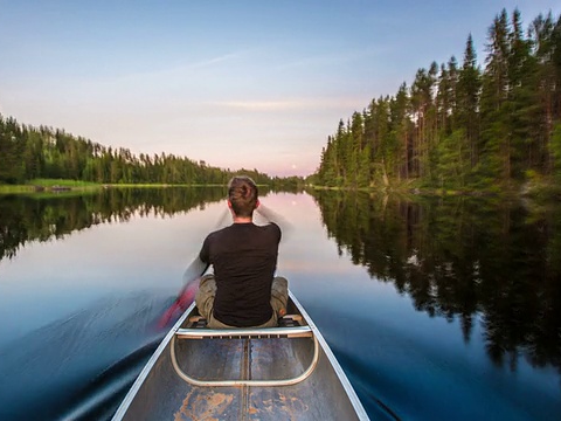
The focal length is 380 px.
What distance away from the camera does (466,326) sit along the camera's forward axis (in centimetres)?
725

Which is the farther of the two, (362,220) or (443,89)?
(443,89)

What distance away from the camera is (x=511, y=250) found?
1418cm

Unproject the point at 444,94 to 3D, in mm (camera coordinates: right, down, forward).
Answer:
(25890, -18513, 62407)

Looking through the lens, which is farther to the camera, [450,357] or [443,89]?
[443,89]

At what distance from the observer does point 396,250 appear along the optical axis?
1457 cm

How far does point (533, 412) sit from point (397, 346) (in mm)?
2053

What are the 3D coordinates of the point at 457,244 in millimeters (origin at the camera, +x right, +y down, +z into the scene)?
(6891, 1355, 15444)

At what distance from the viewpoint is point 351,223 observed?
23095 millimetres

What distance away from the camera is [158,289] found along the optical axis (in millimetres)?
9634

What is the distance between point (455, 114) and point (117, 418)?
6301 cm

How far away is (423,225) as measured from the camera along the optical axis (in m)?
21.4

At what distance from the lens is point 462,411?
4.51 metres

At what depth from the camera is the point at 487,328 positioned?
283 inches

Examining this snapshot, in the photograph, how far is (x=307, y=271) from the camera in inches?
464

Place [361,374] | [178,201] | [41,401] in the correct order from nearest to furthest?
[41,401] → [361,374] → [178,201]

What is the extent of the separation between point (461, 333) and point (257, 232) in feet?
16.2

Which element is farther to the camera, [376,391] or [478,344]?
[478,344]

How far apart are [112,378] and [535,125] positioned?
47.9 m

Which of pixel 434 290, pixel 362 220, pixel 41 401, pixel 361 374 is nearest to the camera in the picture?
pixel 41 401

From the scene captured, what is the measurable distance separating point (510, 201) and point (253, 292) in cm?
3967

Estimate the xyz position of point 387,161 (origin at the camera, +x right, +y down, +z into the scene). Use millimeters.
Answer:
(20539, -9433, 75218)

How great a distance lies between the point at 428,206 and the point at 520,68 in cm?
2589
